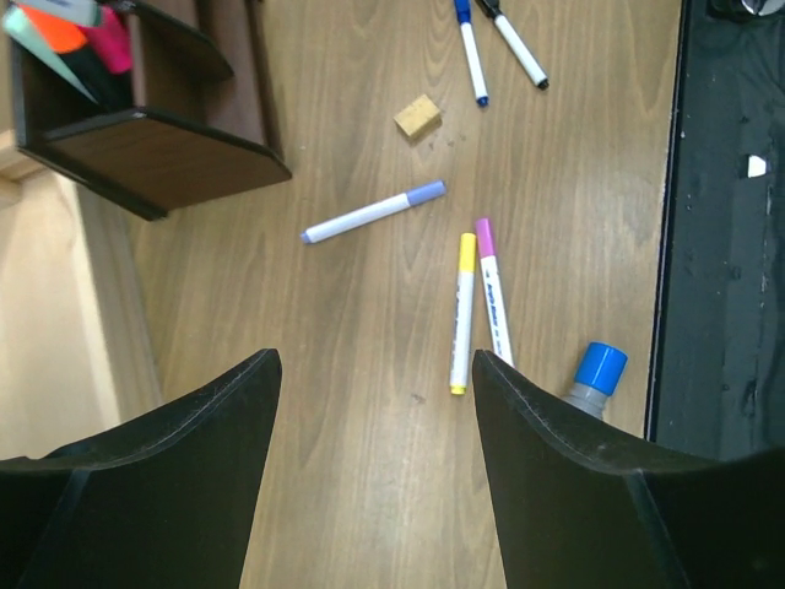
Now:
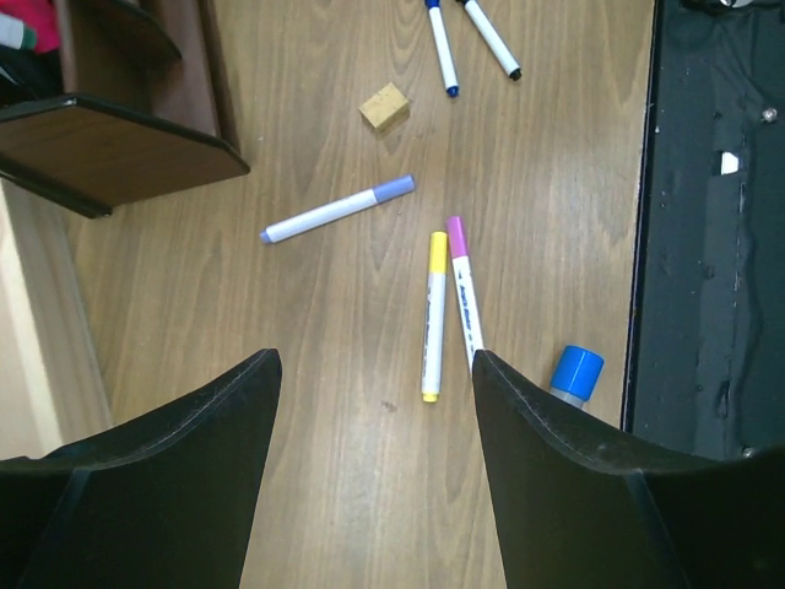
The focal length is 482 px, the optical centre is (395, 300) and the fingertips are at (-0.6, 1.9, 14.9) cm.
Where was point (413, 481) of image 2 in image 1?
[441, 471]
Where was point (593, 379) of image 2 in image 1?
[616, 375]
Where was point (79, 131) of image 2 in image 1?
[144, 141]
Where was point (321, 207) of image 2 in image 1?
[358, 210]
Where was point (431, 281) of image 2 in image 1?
[460, 279]
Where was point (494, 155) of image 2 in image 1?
[522, 160]
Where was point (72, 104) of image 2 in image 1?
[140, 117]
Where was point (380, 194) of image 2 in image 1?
[413, 198]
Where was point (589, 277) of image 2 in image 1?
[614, 278]
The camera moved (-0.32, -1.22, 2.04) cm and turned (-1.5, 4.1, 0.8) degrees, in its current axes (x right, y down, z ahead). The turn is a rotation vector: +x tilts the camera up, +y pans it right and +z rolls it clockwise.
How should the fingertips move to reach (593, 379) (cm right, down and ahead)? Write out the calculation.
Match in image 1: (616, 375)
Lens distortion: small
Corrected for the turn = (616, 375) rotated by (1.5, -4.1, -0.8) degrees = (576, 357)
Shift in y = 357 - 379 = -22 px
Pixels from centre = 357 - 300 = 57 px
Depth = (focal length * move down - pixels from centre * move ahead) / shift = (482 * (-1.22) - 57 * 2.04) / (-22) = (-588.04 - 116.28) / (-22) = -704.32 / (-22) = 32.0 cm
Right of the camera = (x - centre x) * depth / focal length = (593 - 395) * 32.0 / 482 = 13.1 cm
Down from the camera = (y - centre y) * depth / focal length = (379 - 300) * 32.0 / 482 = 5.2 cm
Offset = (right, down, depth) - fingertips = (13.1, 5.2, 32.0) - (-0.6, 1.9, 14.9) = (13.7, 3.3, 17.1) cm
Would closing now pinch that exact spot? no
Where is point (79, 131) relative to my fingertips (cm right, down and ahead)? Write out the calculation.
Match in image 1: (144, 141)
Lens distortion: small, but there's too little parallax to triangulate reliably
Estimated depth ≈ 27.9 cm
Right of the camera ≈ -18.6 cm
Down from the camera ≈ -9.9 cm
Offset = (right, down, depth) - fingertips = (-18.6, -9.9, 27.9) - (-0.6, 1.9, 14.9) = (-18.0, -11.8, 13.0) cm
Would closing now pinch that exact spot? no
